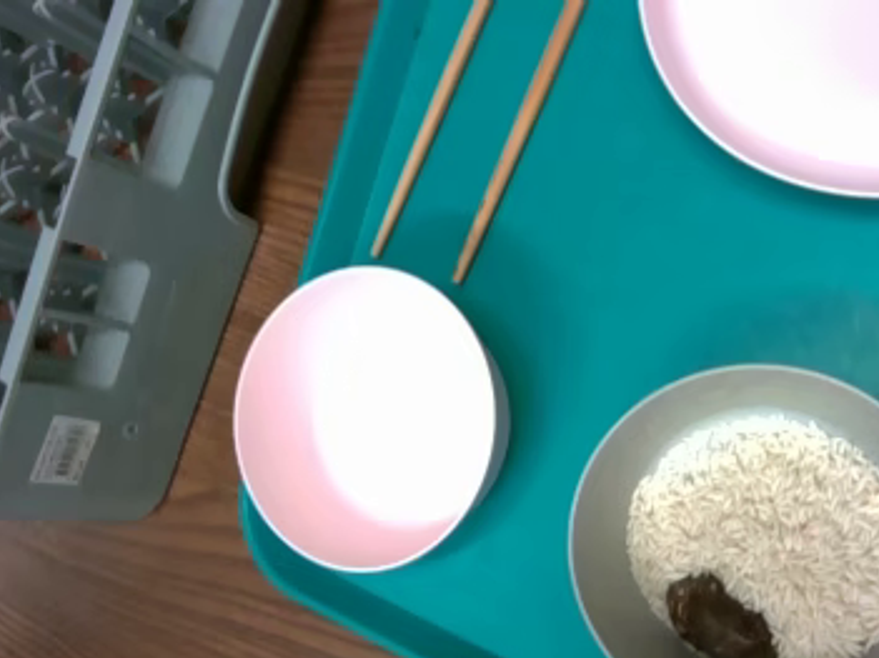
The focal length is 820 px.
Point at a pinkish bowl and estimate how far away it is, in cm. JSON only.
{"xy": [371, 401], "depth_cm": 35.9}
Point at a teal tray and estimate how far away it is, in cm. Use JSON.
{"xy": [667, 266], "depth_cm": 31.5}
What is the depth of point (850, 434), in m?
0.276
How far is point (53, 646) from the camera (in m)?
0.462
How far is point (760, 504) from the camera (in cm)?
28.7
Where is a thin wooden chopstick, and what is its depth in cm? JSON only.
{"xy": [554, 51], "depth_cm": 33.2}
